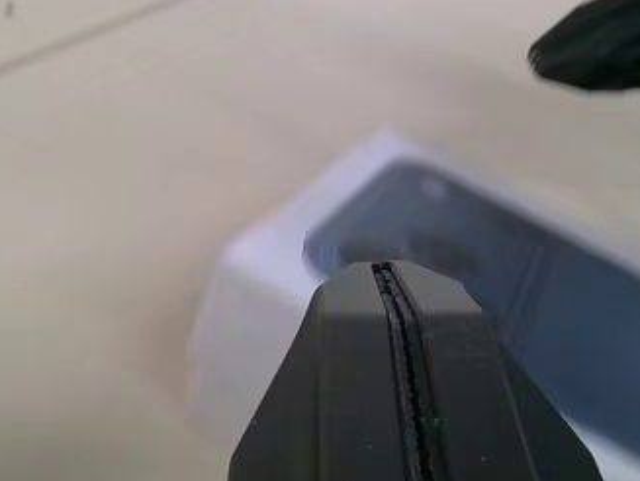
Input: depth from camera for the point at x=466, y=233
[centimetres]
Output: About 18.8 cm.
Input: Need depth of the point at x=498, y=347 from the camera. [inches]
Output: Its depth is about 2.9 in.
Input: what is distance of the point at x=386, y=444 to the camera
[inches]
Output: It's 2.5 in away.
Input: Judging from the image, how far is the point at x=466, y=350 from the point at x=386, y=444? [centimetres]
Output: Somewhere around 1.4 cm.
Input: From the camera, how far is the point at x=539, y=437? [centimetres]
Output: The depth is 6.6 cm.
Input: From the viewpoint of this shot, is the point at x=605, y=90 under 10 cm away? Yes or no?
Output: No.
